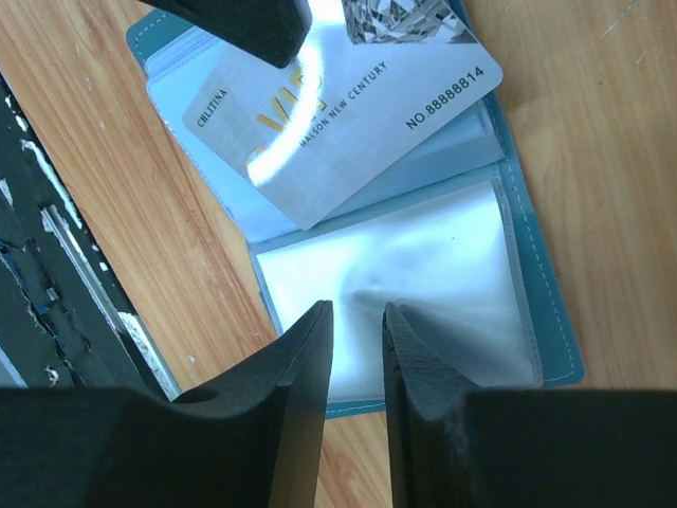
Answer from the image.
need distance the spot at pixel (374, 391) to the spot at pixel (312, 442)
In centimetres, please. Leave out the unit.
5.5
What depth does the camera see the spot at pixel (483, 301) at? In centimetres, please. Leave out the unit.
13.5
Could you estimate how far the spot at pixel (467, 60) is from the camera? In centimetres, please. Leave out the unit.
10.6
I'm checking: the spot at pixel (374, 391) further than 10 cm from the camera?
Yes.
